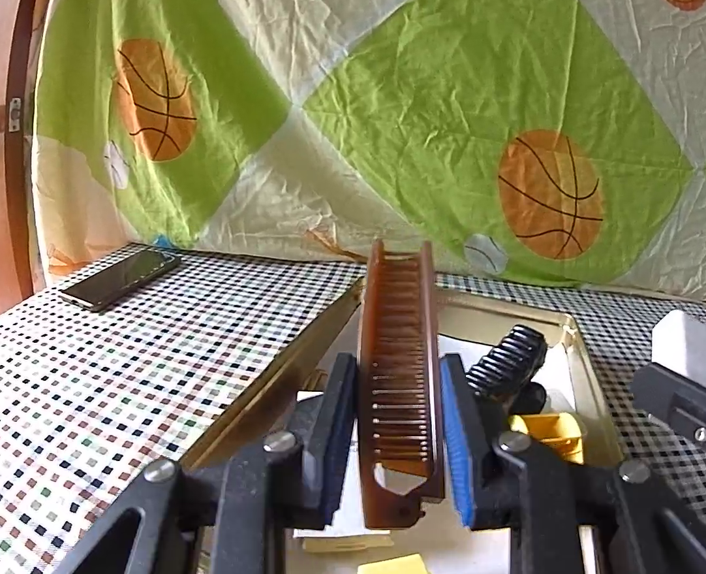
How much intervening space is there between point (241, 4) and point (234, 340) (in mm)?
384

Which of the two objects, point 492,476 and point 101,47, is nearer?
point 492,476

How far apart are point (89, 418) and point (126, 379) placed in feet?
0.17

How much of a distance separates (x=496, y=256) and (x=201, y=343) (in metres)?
0.36

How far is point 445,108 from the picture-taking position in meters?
0.41

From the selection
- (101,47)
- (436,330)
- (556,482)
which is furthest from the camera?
(101,47)

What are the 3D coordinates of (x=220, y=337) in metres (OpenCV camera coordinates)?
(-0.117, 0.045, 0.337)

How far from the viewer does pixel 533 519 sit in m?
0.06

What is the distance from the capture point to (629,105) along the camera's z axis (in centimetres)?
37.3

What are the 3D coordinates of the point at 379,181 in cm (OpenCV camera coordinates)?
(3.0, -12.5, 46.1)

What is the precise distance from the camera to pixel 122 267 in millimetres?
436

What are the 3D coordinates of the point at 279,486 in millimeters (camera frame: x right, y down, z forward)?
(-16, 40, 73)

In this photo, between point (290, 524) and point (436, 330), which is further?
point (436, 330)

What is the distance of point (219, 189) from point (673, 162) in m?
0.61

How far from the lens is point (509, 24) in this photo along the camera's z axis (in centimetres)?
35.8

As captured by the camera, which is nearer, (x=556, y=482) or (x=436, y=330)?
(x=556, y=482)

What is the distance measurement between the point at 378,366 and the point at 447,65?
1.278 feet

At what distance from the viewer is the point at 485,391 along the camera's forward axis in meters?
0.18

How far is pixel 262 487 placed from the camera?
6.8cm

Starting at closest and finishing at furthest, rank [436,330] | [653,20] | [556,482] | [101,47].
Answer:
[556,482]
[436,330]
[653,20]
[101,47]

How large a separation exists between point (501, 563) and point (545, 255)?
40.5 cm

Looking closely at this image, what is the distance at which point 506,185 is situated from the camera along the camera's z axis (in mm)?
432

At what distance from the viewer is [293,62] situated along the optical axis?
406mm
